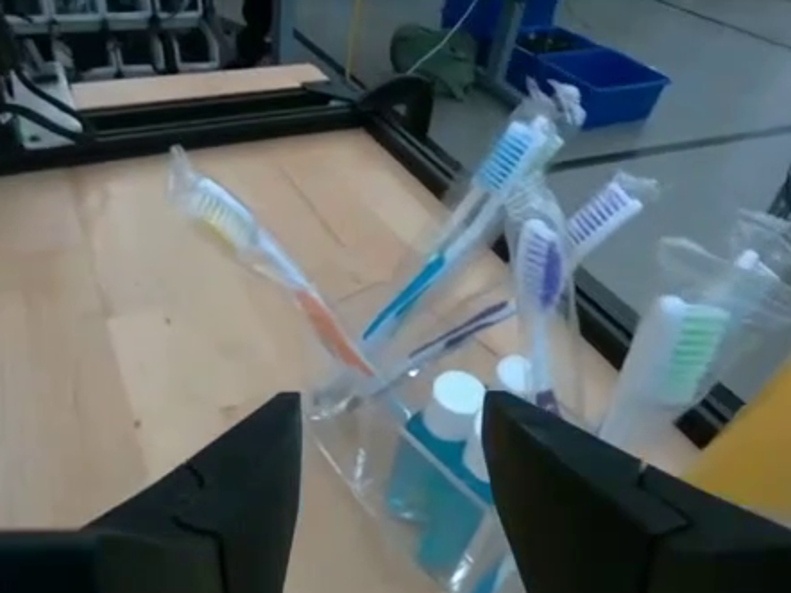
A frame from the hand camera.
Question: Are my fingertips within 90mm of the cup located at (x=426, y=459)? Answer yes or no.
Answer: no

